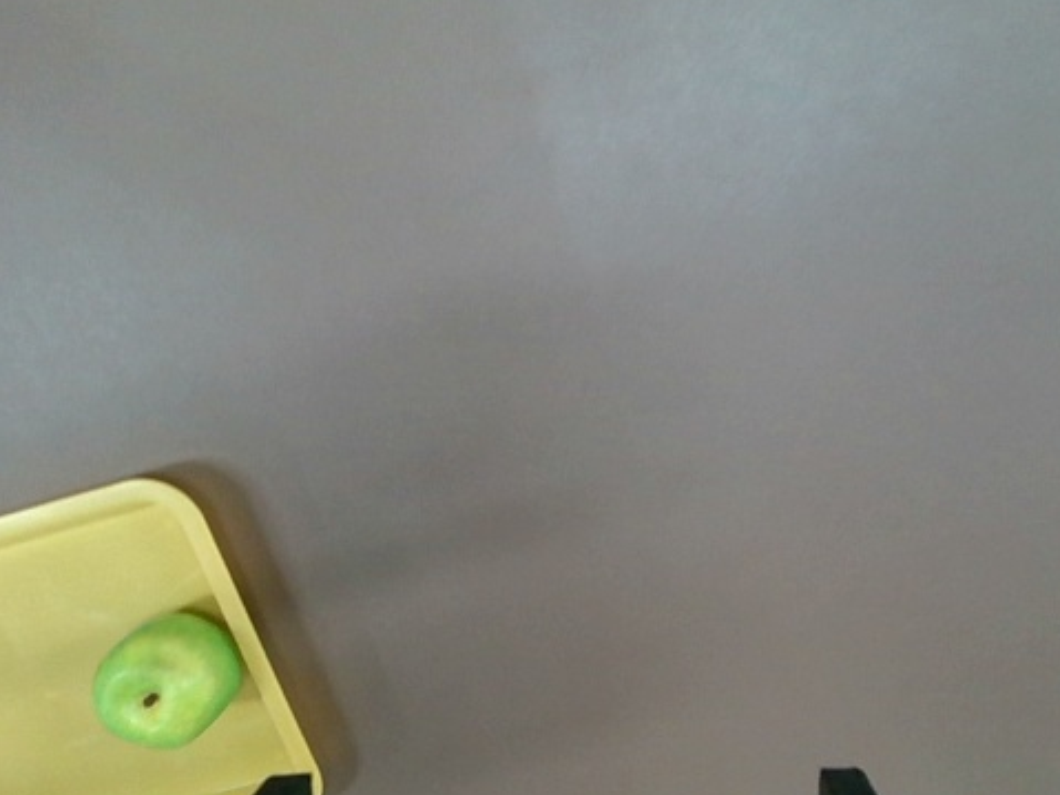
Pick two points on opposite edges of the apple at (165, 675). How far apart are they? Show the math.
Physical span ≈ 7.4 cm
Edges: (127, 637), (213, 723)
Span in pixels = sqrt((213 - 127)^2 + (723 - 637)^2) = 122 px
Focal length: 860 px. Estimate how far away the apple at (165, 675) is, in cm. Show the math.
Depth = focal length * physical span / span in pixels = 860 * 7.4 / 122 = 52.2 cm
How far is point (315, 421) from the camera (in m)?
0.540
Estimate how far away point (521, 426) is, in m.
0.547
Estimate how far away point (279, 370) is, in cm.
52.9
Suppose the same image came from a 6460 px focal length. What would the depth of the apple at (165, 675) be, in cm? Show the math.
Depth = focal length * physical span / span in pixels = 6460 * 7.4 / 122 = 391.8 cm
